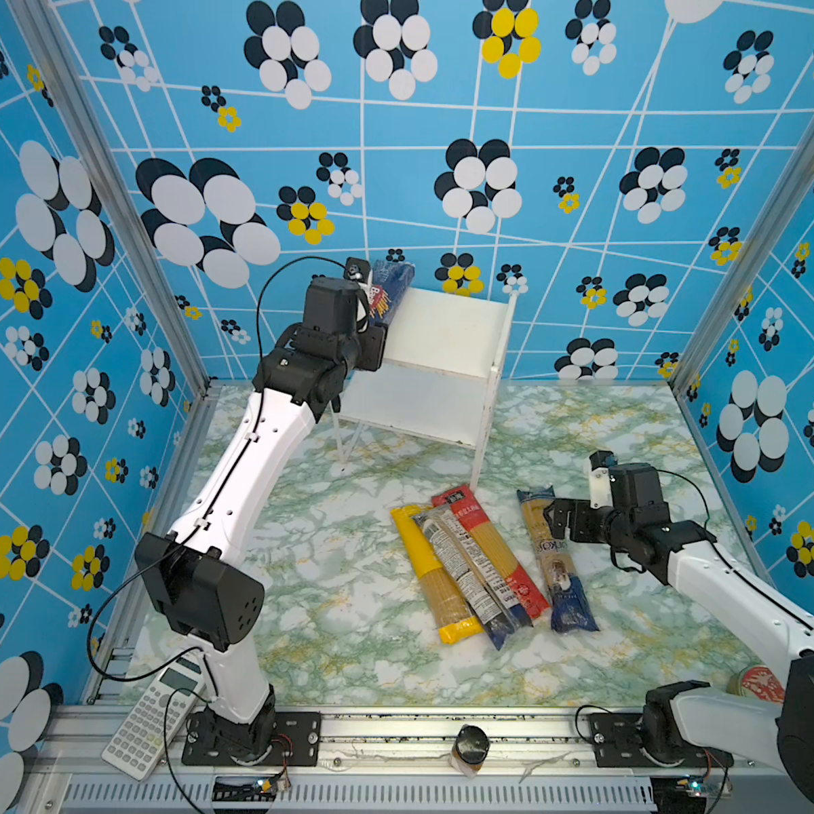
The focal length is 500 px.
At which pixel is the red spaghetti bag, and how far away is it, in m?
(458, 500), 0.984 m
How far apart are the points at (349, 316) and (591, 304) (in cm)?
71.3
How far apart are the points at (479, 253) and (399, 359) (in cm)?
35.6
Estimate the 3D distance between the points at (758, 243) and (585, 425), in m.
0.473
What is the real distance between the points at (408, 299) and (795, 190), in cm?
69.4
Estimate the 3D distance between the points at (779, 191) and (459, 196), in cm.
56.5
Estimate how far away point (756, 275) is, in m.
0.986
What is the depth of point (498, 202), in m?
0.925
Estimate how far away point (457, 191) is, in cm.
91.3
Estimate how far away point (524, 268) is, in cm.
103.6
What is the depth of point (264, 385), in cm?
53.4
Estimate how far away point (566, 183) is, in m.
0.899
